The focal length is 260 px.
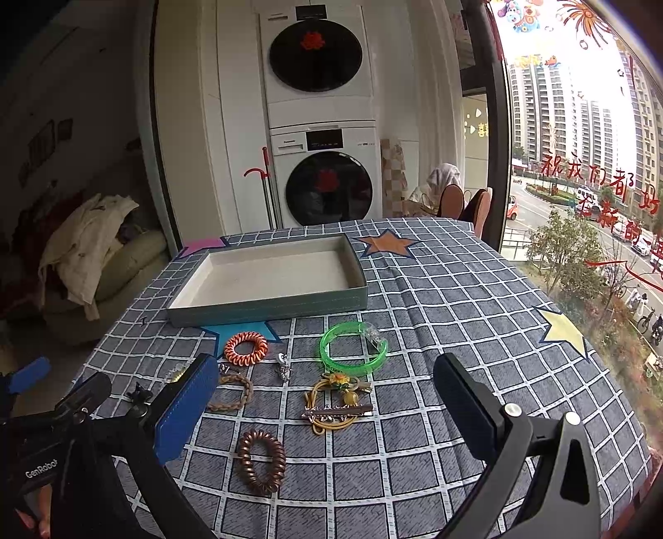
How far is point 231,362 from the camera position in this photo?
0.273 m

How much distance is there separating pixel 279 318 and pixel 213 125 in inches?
46.68

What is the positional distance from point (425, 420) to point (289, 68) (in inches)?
59.78

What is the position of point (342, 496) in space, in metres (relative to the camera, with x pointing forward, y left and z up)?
(0.140, -0.013, -0.159)

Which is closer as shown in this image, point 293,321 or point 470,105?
point 293,321

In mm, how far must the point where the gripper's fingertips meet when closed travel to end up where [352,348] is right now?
159

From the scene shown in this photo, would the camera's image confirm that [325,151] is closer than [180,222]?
No

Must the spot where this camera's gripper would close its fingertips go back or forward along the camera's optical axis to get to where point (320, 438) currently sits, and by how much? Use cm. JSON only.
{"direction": "forward", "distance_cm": 6.0}

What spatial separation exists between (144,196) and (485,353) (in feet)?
5.024

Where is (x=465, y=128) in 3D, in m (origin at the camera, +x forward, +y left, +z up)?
(1.067, -0.788, 0.861)

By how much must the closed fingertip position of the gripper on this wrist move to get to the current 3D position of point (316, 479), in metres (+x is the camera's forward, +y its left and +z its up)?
(0.025, 0.007, -0.116)

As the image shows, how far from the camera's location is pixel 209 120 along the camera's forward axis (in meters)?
0.946

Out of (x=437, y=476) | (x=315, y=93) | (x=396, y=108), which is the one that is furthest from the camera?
(x=396, y=108)

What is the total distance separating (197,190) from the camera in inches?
41.52

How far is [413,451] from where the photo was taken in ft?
0.544

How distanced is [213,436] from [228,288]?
26.9 cm

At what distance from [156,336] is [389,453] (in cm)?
34.6

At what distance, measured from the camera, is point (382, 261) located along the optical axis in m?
0.453

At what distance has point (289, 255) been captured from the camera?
0.508 metres

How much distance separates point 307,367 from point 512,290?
34.2 centimetres

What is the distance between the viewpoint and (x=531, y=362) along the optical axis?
211mm

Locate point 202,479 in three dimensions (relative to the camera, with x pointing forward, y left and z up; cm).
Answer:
(14.9, 10.4, -16.6)

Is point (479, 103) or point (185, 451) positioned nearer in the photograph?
point (185, 451)

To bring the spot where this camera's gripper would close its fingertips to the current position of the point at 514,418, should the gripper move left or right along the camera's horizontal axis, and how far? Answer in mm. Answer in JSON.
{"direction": "right", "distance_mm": 58}

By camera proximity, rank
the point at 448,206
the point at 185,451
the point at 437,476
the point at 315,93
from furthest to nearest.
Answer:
1. the point at 315,93
2. the point at 448,206
3. the point at 185,451
4. the point at 437,476

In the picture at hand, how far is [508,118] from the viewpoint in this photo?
744 mm

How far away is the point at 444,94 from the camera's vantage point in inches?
34.60
